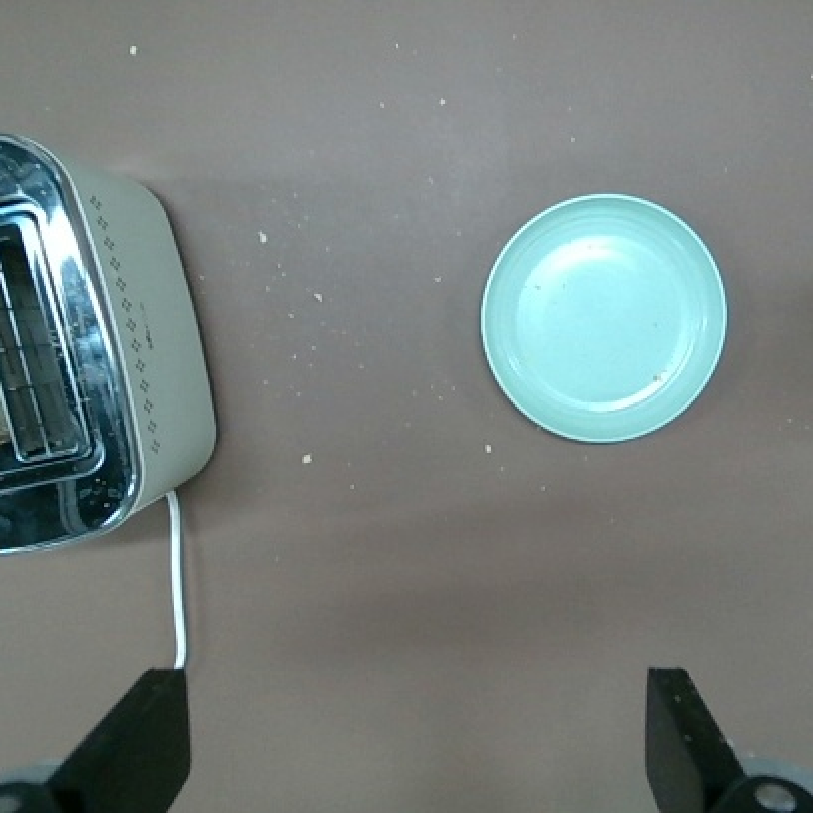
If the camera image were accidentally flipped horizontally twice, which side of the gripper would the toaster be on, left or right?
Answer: left
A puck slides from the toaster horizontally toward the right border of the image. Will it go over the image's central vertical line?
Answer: yes
